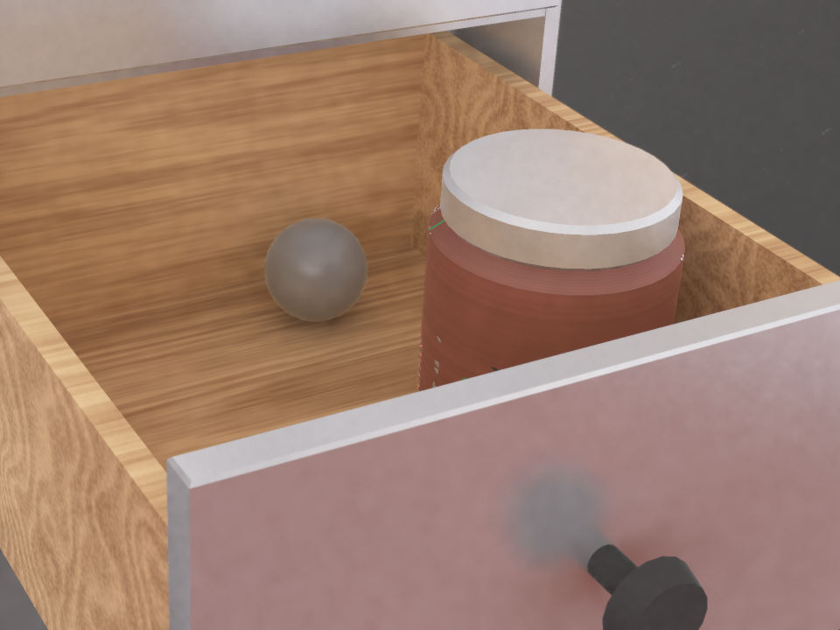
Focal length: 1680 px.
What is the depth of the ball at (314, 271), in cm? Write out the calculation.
Actual size ≈ 3.9 cm
Opposite edges: (280, 306), (352, 233)
Size in the image = sqrt((352 - 280)^2 + (306 - 233)^2) = 103 px
Distance = focal length * actual size / size in the image = 1680 * 3.9 / 103 = 63.6 cm
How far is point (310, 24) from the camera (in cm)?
55.3
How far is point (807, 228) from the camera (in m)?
1.07
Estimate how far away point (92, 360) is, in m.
0.62
